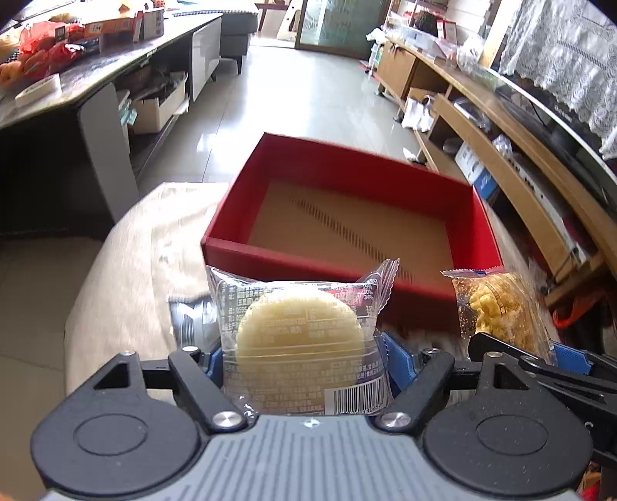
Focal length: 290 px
[request] Which is further into the scene, the spot at pixel (178, 100) or the spot at pixel (243, 73)?
[reply] the spot at pixel (243, 73)
[request] Which is further into the scene, the spot at pixel (398, 115) or the spot at pixel (366, 62)?
[reply] the spot at pixel (366, 62)
[request] Which is further into the scene, the spot at pixel (114, 337) or the spot at pixel (273, 314)?
[reply] the spot at pixel (114, 337)
[request] Give me the range from the camera to the spot at pixel (282, 203). Answer in centimeters.
[reply] 32.8cm
[request] I'm wondering how far the spot at pixel (114, 337) is from the spot at pixel (366, 62). Answer in centimeters.
[reply] 254.3cm
[request] How long would a straight line from the spot at pixel (273, 314) to the spot at pixel (243, 73) be? Answer in centimeters.
[reply] 168.0cm
